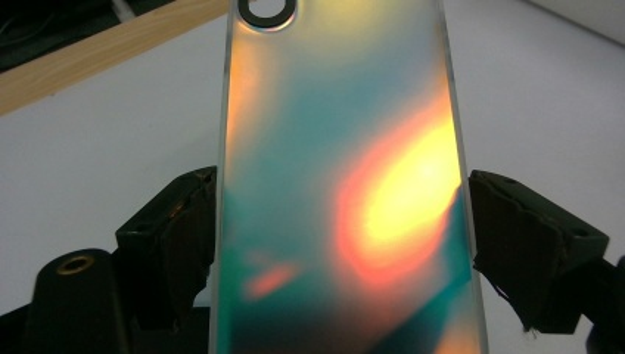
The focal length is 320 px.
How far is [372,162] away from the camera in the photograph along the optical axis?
0.290 feet

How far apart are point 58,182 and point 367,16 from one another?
23.0 centimetres

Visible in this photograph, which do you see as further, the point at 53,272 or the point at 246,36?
the point at 246,36

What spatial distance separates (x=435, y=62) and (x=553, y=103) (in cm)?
19.3

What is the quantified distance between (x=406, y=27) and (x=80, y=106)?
0.27 meters

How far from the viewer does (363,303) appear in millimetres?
81

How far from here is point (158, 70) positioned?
27.2cm

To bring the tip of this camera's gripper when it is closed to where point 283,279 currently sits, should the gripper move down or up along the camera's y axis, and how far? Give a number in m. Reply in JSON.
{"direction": "down", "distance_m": 0.019}

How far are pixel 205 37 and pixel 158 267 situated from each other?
27.8 cm

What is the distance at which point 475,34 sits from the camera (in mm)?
272

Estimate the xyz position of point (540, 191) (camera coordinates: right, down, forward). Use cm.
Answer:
(13.8, 0.8, 19.3)

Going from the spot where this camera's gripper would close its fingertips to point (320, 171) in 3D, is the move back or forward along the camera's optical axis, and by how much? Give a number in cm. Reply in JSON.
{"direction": "back", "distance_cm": 2.5}

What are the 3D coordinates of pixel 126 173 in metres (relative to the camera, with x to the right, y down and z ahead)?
(-0.127, -0.003, 0.217)

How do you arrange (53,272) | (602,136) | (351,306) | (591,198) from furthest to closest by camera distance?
(602,136), (591,198), (351,306), (53,272)

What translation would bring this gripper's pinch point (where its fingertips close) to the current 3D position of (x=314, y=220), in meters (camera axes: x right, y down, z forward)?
(-0.009, 0.004, -0.027)

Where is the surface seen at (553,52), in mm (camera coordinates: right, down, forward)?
(194, -101, 256)

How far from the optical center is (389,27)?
97mm

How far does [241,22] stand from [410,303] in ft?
0.31

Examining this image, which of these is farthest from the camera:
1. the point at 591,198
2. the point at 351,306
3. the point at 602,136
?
the point at 602,136

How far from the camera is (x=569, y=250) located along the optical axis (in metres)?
0.06

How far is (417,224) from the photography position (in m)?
0.09

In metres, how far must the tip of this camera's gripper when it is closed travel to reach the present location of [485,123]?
0.16

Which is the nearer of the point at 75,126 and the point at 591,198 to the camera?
the point at 591,198

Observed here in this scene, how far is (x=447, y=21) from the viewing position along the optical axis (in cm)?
28.4

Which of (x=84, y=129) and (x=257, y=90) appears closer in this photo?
(x=257, y=90)

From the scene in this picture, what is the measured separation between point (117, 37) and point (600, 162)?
43.1 centimetres

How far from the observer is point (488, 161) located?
0.21 metres
